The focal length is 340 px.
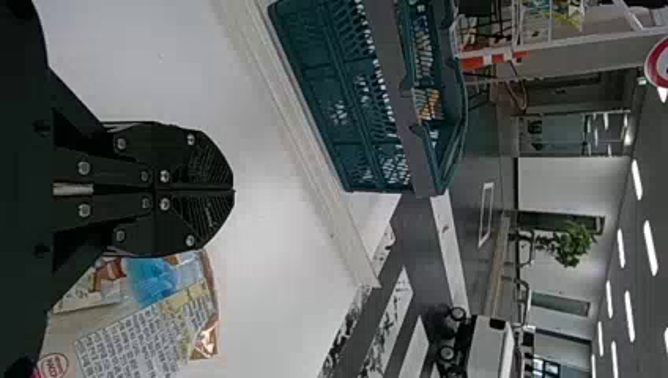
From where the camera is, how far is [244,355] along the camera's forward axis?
1.303 ft

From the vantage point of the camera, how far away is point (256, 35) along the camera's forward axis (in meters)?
0.361

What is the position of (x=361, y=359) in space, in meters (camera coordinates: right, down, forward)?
(0.149, 1.159, 2.289)

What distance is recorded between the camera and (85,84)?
0.832 ft

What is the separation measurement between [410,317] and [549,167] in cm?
677.4

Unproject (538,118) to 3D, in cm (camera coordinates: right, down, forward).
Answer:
(461.0, -159.5, 789.3)

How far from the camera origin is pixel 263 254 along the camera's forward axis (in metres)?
0.416

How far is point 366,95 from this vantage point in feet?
1.413

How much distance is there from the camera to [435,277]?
368.2cm

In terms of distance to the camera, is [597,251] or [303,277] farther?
[597,251]

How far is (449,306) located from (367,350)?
7.503ft

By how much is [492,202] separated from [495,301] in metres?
1.934

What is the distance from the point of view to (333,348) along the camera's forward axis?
197.2 cm

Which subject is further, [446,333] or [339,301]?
[446,333]

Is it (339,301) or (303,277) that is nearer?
(303,277)

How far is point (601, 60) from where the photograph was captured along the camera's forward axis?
3.179 metres

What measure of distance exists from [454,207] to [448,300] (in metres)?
1.138
